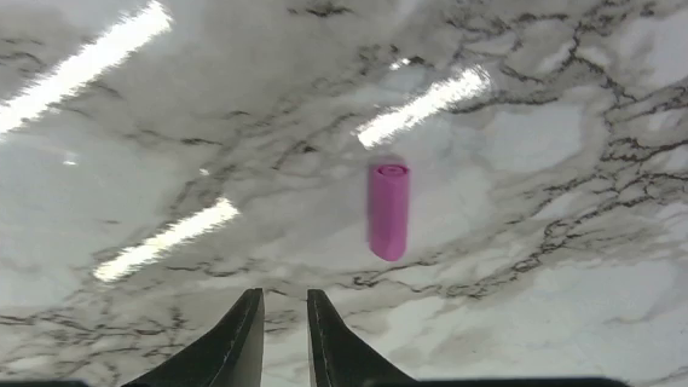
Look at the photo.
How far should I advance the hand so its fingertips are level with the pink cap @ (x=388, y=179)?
About 29 mm

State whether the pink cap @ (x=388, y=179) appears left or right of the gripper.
Right

